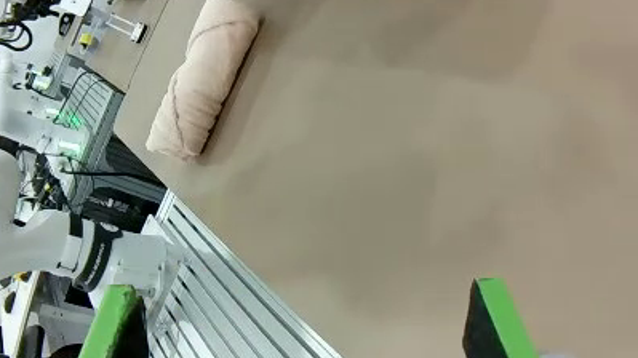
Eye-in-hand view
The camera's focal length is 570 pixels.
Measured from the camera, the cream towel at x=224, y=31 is 68.8 cm away.
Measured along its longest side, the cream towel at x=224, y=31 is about 20.7 cm.
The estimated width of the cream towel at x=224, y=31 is 7.3 cm.
